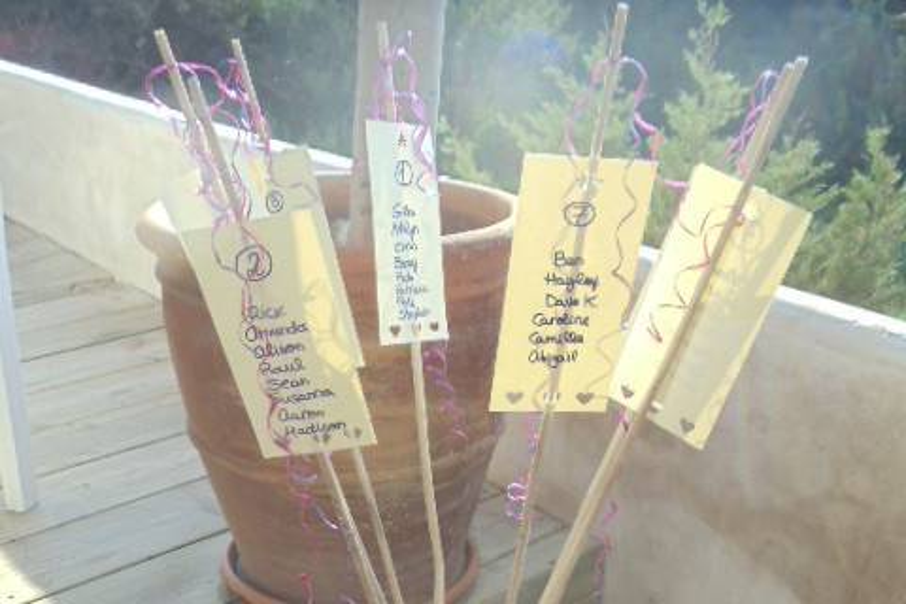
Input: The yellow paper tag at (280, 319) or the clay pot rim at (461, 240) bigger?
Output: The clay pot rim
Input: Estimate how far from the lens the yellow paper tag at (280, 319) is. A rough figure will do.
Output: Roughly 1.3 meters
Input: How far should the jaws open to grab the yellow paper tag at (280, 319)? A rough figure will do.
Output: Roughly 0.1 meters
